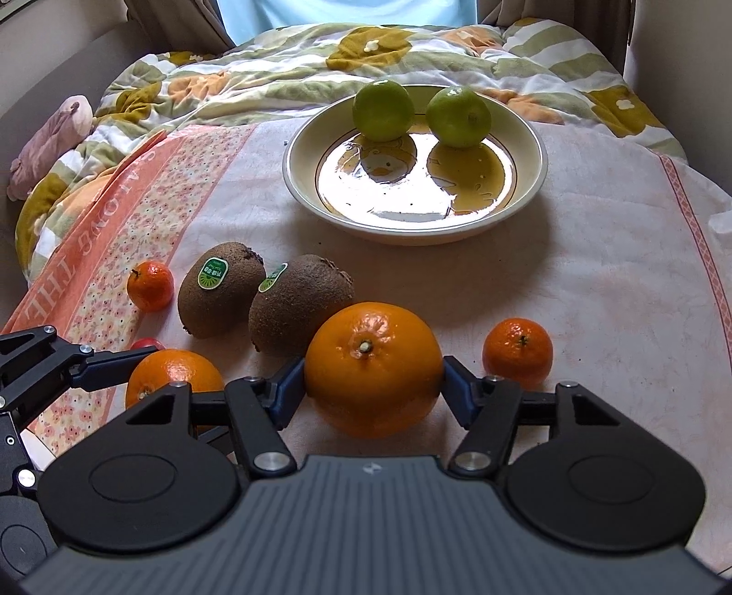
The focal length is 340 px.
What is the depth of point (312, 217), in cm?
25.4
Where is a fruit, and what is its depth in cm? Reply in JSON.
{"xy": [374, 372], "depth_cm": 11.3}
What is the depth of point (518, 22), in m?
0.825
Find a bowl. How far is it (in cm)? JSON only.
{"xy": [407, 191], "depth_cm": 24.8}
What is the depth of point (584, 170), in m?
0.250
